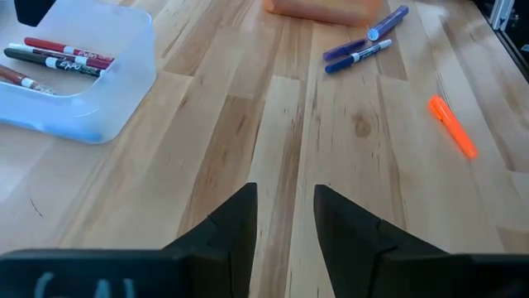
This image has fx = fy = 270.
Question: A crop window starts centred on the image; to bring it closer to the purple marker at (350, 48), should it slide left or right?
Answer: right

Question: In the horizontal range covered by the orange marker at (440, 108) and the purple marker at (350, 48), is the orange marker at (440, 108) at the left or right end?
Answer: right

Question: If a curtain were drawn across the photo starting from the left edge, would the orange marker at (440, 108) be hidden before the centre is?
Answer: no

